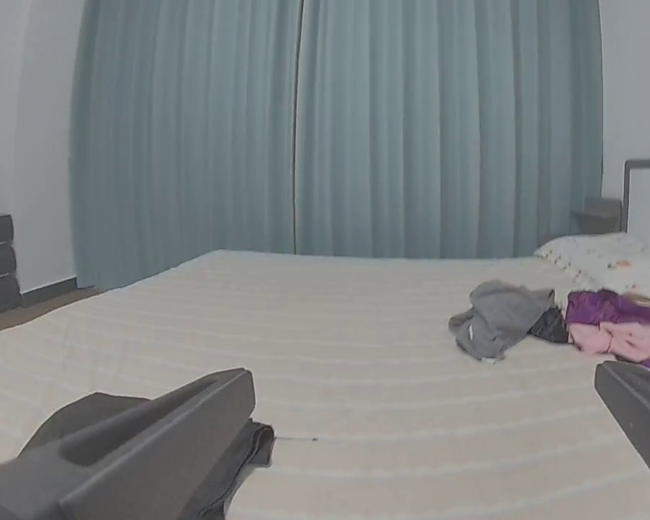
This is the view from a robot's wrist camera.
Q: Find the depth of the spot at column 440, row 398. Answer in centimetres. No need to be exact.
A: Its depth is about 62cm.
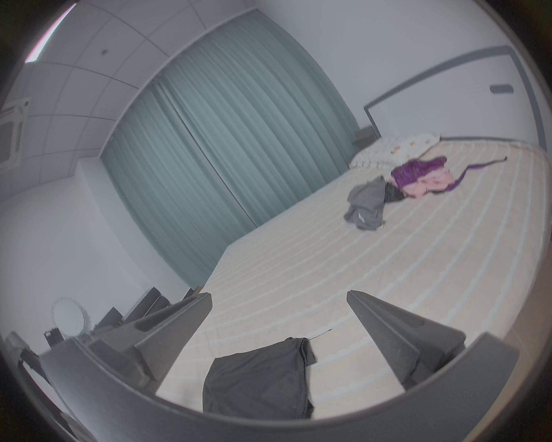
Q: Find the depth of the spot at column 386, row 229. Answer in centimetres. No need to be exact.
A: Its depth is about 45cm.
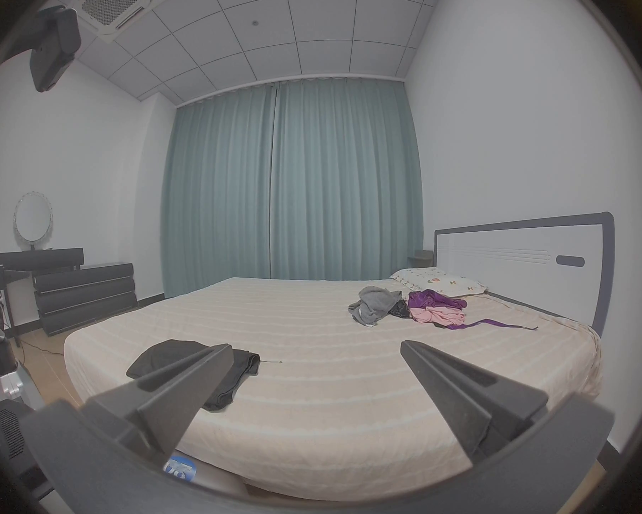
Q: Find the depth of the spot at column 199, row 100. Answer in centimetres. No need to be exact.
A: Its depth is about 186cm.
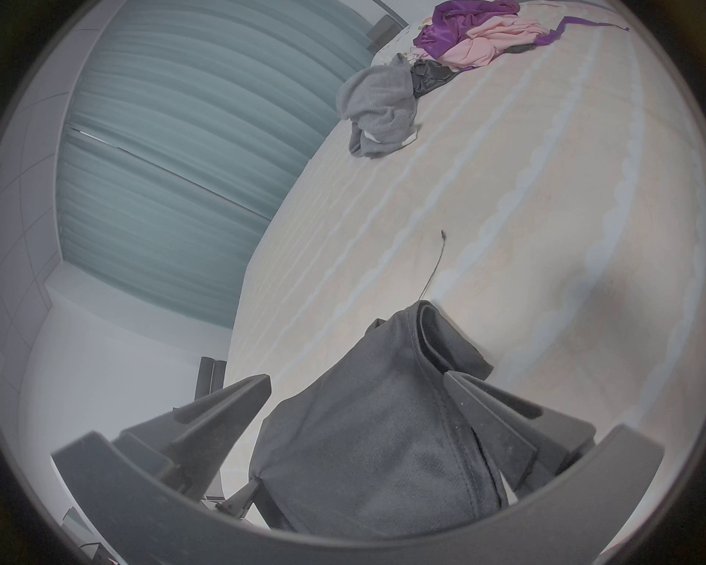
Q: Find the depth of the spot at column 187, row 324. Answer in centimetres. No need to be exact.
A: Its depth is about 184cm.
